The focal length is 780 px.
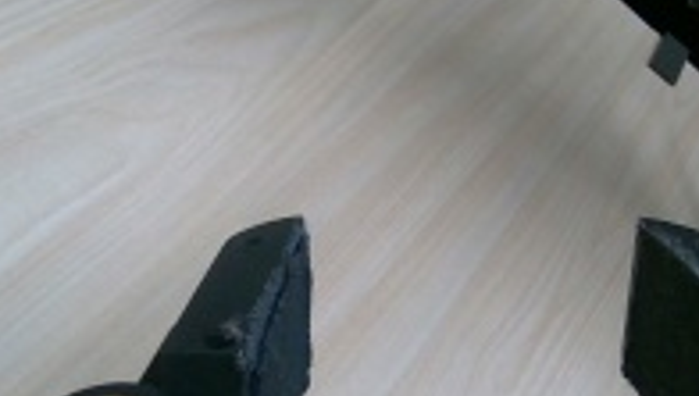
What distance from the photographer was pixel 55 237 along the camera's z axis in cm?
25.5

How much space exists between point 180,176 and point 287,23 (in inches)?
3.99

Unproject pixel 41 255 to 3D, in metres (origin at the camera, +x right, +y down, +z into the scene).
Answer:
(-0.097, 0.018, 0.250)

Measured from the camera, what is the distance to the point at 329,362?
0.271 meters

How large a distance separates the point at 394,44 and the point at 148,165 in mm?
145

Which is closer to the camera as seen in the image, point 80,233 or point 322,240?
point 80,233

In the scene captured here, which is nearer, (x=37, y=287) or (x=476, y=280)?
(x=37, y=287)

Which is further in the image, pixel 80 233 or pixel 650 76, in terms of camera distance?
pixel 650 76

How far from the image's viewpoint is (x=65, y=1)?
30.8 cm

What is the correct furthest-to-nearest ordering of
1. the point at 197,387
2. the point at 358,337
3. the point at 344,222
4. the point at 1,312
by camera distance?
1. the point at 344,222
2. the point at 358,337
3. the point at 1,312
4. the point at 197,387

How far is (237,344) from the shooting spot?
0.074 meters

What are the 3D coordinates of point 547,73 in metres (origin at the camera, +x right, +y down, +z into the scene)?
(0.107, -0.067, 0.415)

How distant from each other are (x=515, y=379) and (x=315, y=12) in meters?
0.188

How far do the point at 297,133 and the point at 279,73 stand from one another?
3.1 centimetres

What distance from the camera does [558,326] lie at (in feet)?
1.058

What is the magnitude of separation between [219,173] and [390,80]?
0.105 metres

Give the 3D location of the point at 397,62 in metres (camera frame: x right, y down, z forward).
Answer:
(0.023, -0.064, 0.369)

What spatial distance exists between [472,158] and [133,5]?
0.159 meters

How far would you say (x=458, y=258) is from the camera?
0.320 metres

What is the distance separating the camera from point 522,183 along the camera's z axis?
361 mm

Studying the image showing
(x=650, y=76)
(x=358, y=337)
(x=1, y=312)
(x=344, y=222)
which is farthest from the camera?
(x=650, y=76)

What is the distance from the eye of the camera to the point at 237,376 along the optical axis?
0.236 feet

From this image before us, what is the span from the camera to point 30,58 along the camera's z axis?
0.288 metres
